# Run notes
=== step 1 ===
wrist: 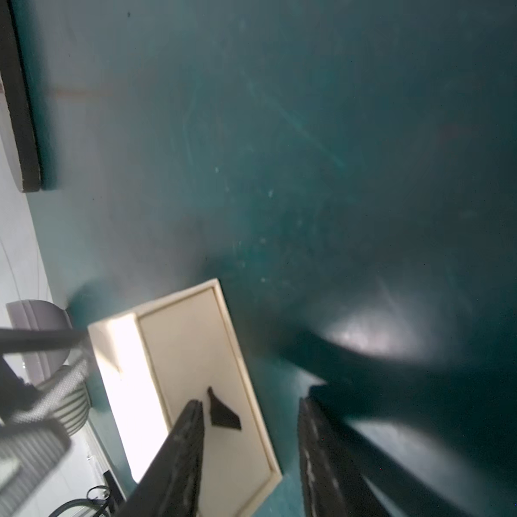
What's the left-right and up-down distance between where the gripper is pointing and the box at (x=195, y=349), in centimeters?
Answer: 1.7 cm left, then 1.2 cm up
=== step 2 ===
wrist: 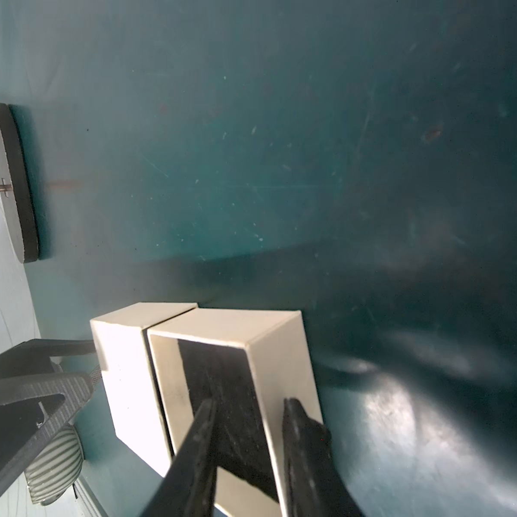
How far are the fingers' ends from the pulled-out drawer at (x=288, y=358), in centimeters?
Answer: 2.7 cm
